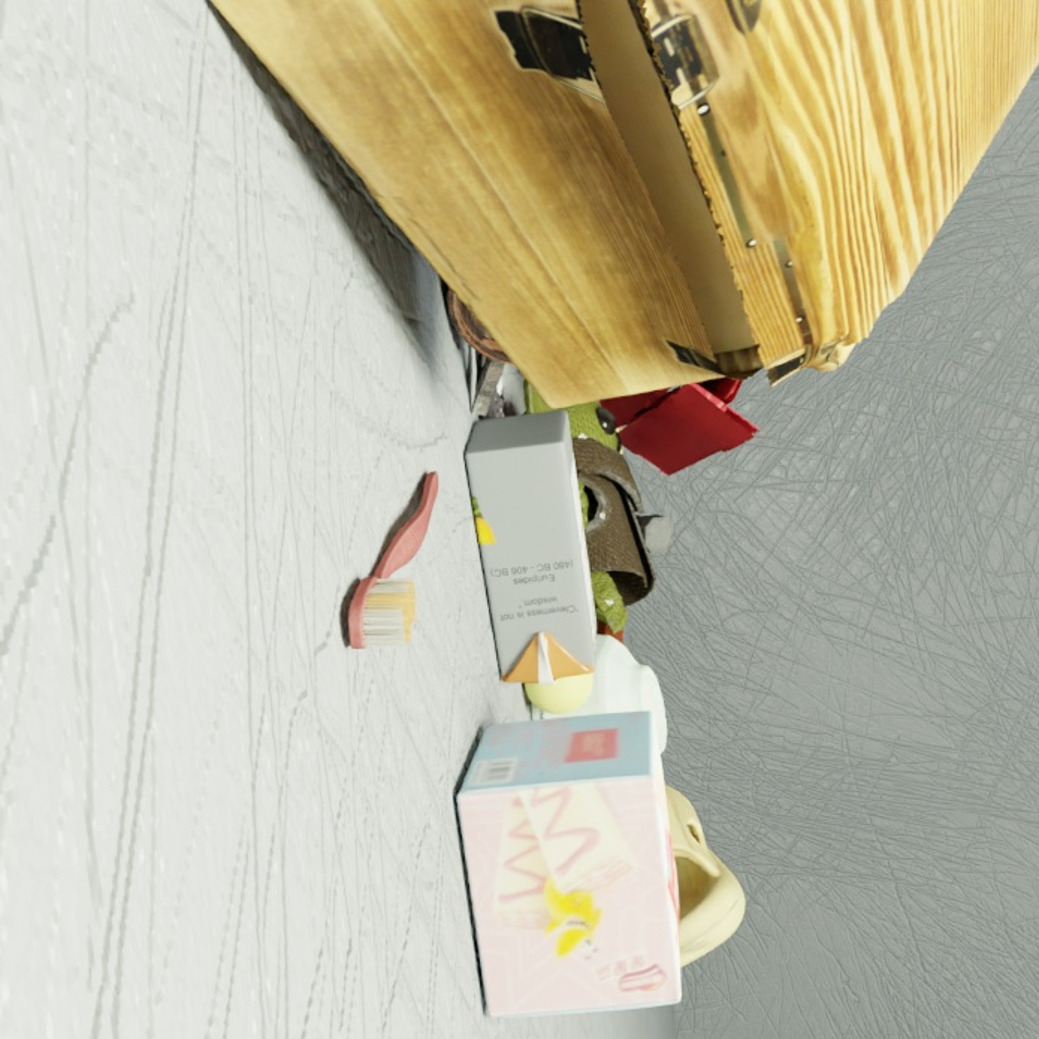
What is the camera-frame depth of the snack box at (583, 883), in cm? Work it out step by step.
Edges: (568, 717), (568, 1013)
Actual size across the line of sight: about 12.2 cm
Size in pixels = 1013 - 717 = 296 px
Focal length: about 1370 px
Distance from the camera = focal length * actual size / size in pixels = 1370 * 12.2 / 296 = 56.5 cm
